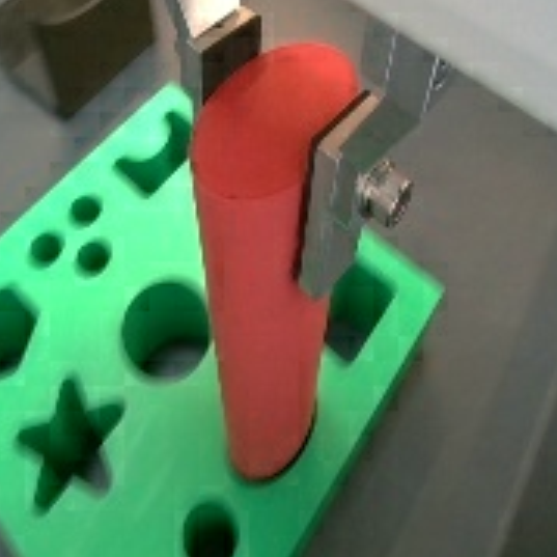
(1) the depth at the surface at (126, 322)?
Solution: about 278 mm
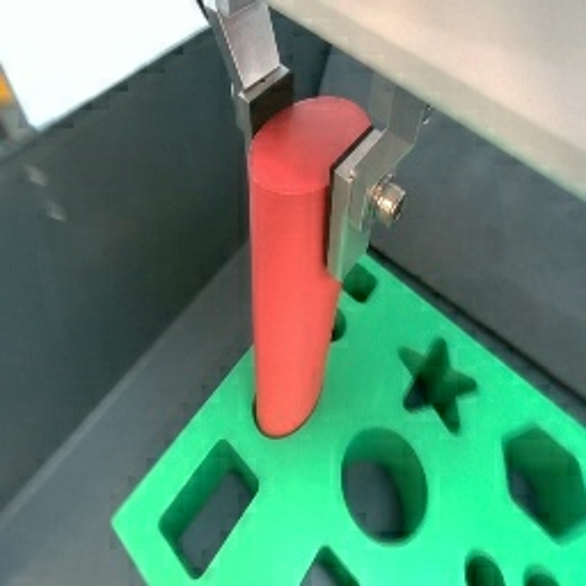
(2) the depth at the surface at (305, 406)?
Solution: about 209 mm
